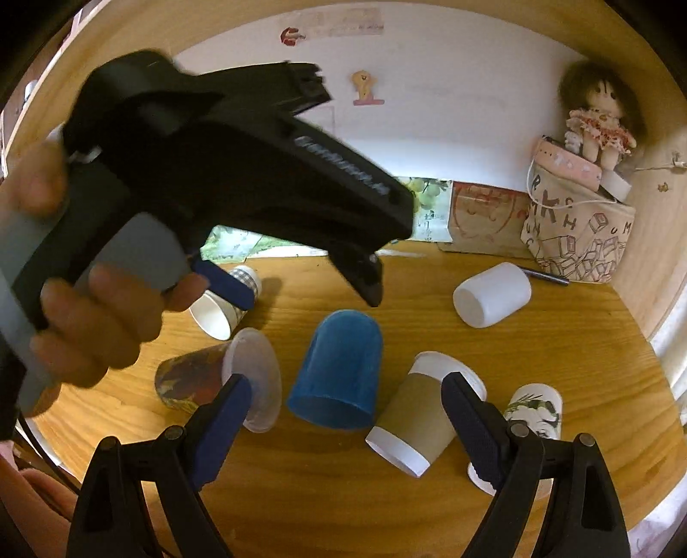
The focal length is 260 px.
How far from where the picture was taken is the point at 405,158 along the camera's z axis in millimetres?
392

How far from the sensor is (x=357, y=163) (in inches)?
2.97

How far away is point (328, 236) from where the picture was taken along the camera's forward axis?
10.1 centimetres

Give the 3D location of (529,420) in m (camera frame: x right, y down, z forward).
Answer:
(0.133, 0.086, 0.147)

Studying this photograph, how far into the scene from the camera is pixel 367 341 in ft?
0.77

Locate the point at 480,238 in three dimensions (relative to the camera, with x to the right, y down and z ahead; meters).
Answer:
(0.248, -0.121, 0.443)

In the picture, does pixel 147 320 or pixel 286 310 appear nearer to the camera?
pixel 147 320

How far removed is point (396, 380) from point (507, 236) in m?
0.39

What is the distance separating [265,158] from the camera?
63mm

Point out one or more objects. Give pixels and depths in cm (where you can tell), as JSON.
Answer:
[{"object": "printed fabric bag", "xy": [576, 241]}, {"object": "white cup", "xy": [492, 296], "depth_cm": 26.3}, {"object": "brown-sleeved paper cup", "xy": [423, 414], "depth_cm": 16.8}, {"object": "doll", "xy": [599, 120]}, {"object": "leaf-print cup", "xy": [535, 408], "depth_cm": 15.5}, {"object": "pen", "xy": [545, 275], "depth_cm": 34.0}]

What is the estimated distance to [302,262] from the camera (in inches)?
16.54

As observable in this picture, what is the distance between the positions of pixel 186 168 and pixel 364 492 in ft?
0.75

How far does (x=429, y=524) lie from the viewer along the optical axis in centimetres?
14.6

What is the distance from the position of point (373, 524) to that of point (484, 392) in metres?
0.14

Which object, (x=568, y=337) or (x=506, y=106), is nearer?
(x=568, y=337)

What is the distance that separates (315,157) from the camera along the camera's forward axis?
6.7 centimetres

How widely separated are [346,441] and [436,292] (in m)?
0.23

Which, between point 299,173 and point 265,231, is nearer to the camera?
point 299,173
